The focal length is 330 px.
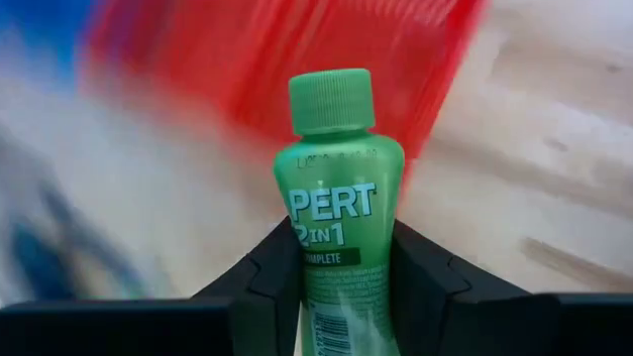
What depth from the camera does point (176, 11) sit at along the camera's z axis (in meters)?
0.267

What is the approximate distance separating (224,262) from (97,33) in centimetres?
24.2

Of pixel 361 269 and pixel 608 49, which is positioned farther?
pixel 608 49

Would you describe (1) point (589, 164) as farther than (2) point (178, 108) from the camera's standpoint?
No

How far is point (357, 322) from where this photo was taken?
8.2 centimetres

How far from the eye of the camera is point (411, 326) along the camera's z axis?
0.075 metres

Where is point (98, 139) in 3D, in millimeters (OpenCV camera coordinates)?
(-190, -33, 282)

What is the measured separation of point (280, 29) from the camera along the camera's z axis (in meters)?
0.252

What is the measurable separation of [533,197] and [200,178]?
234 mm

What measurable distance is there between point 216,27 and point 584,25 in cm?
26.3

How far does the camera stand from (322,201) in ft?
0.261

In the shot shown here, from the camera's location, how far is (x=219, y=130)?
0.843ft

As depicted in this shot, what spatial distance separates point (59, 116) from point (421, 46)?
31.7 centimetres

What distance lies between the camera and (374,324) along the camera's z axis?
83 millimetres

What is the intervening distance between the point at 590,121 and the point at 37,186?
432 mm

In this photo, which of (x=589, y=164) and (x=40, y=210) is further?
(x=40, y=210)

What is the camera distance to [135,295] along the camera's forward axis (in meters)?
0.254

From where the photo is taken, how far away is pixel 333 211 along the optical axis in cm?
7.9

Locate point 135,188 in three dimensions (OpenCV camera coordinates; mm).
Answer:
(-149, 8, 267)

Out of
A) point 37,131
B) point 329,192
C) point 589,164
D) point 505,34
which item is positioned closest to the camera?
point 329,192

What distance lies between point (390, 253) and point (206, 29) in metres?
0.256

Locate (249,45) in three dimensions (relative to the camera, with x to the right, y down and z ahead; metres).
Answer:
(-0.053, -0.104, 0.258)

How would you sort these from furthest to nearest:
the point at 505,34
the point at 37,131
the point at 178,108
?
the point at 37,131 → the point at 178,108 → the point at 505,34
